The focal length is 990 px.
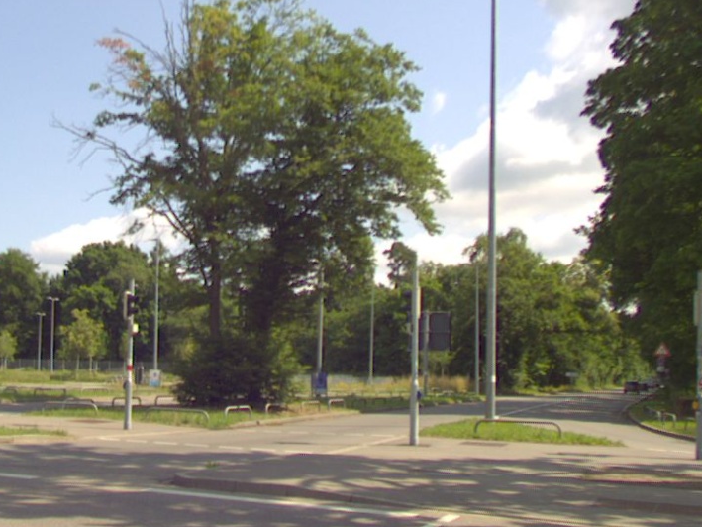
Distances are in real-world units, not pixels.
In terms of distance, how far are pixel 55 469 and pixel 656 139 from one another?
1555 inches

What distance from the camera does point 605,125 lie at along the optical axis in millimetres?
50640

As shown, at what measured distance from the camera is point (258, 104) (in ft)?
110

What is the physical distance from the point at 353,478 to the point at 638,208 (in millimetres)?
33585

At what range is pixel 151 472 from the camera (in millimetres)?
13392

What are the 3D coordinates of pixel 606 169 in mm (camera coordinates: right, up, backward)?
(11730, 4259, -50925)

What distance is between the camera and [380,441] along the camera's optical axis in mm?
22356

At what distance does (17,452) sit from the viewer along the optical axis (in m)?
16.1

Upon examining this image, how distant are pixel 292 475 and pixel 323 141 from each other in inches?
765

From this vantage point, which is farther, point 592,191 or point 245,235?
point 592,191

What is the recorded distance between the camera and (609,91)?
46488mm

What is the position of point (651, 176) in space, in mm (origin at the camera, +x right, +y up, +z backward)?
(11374, 3242, -42262)

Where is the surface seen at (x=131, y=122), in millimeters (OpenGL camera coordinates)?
(-7861, 4961, -35031)

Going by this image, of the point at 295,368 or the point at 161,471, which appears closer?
the point at 161,471

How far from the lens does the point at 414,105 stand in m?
33.2

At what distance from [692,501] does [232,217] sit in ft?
65.6

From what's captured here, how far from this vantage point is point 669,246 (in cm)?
4442

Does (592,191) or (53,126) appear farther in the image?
(592,191)

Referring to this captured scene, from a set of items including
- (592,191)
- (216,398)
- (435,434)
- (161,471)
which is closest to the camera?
(161,471)

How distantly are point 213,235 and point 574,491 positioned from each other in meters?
18.4

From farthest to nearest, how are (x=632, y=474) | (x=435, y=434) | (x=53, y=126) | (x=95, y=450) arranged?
(x=53, y=126) → (x=435, y=434) → (x=95, y=450) → (x=632, y=474)

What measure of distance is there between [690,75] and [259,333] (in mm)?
21464

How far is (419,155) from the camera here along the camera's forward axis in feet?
104
